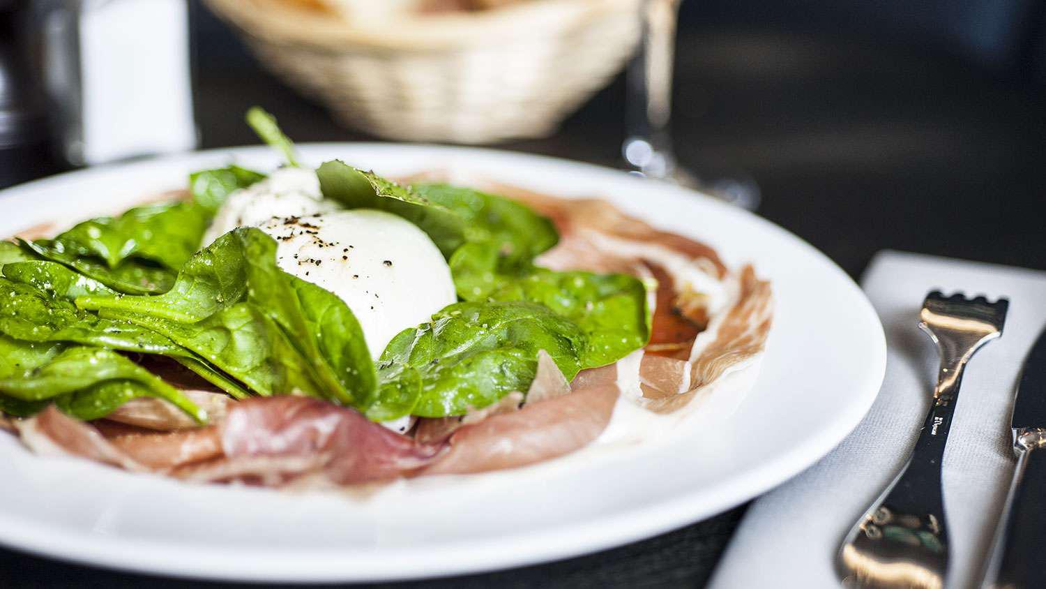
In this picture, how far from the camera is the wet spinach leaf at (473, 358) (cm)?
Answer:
40.3 centimetres.
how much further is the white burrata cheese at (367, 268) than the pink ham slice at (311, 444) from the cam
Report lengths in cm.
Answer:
8.9 centimetres.
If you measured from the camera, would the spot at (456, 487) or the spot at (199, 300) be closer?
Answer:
The spot at (456, 487).
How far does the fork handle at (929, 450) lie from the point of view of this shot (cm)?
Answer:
38.4 centimetres.
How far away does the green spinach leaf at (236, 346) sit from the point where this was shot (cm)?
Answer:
40.3 centimetres.
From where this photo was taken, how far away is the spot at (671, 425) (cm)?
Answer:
37.9 centimetres.
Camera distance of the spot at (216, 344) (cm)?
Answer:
40.6 centimetres.
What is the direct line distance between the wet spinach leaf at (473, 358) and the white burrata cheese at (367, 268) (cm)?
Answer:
6.3 centimetres.
